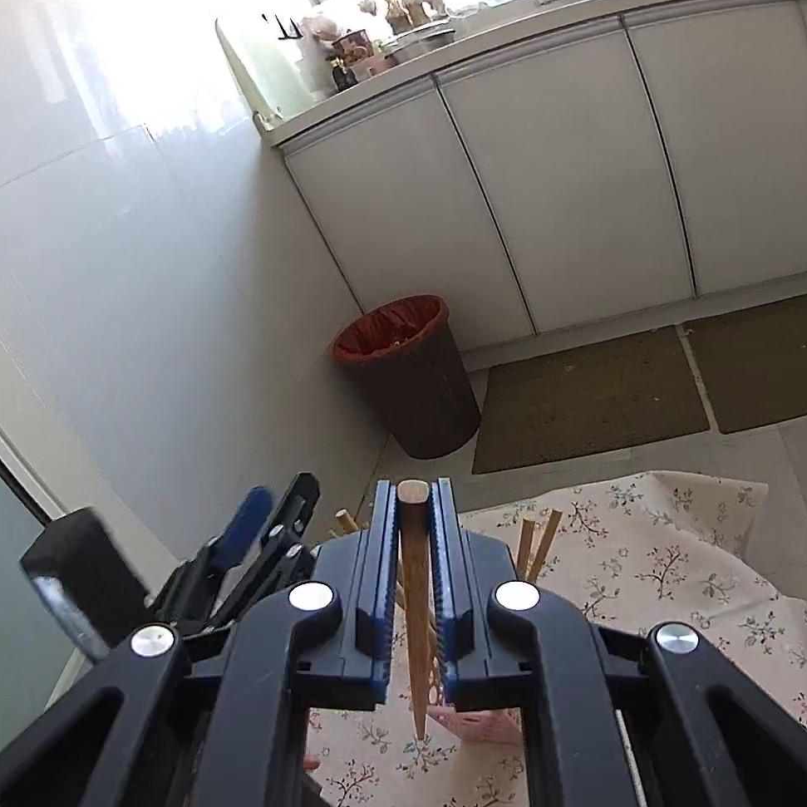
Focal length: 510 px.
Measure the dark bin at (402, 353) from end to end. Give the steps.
True span ~ 36.4 cm
Edges: (382, 306), (428, 458)
Span in pixels = sqrt((428 - 382)**2 + (458 - 306)**2) = 159 px
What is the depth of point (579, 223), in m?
1.024
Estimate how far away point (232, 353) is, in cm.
85.3
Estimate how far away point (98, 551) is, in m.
0.151
